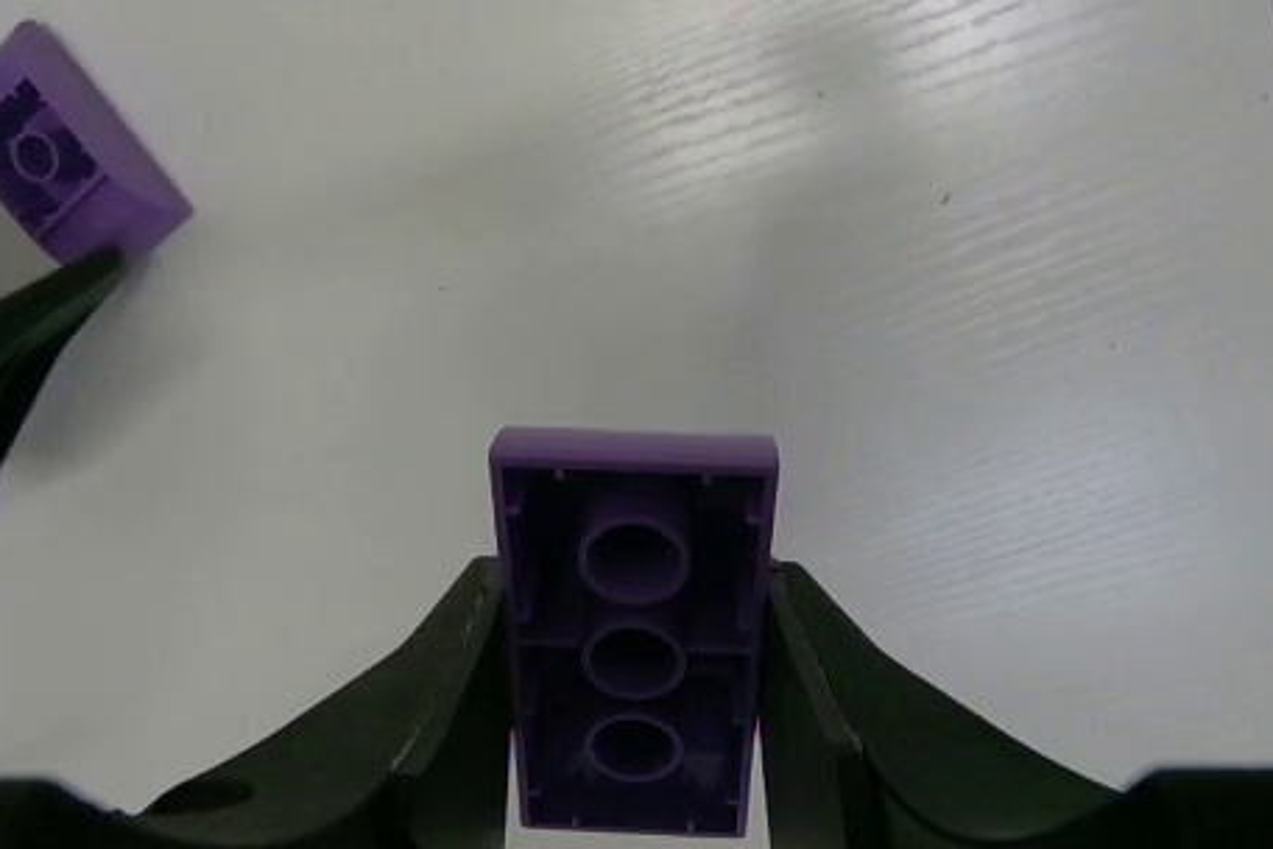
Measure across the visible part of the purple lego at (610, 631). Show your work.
Physical span ≈ 2.5 cm
Edge pixels: (508, 628), (759, 636)
Span in the image = √((759 − 508)² + (636 − 628)²) = 251 px
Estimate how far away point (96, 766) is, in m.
0.364
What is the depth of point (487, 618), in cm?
11.2
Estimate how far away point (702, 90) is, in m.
0.272
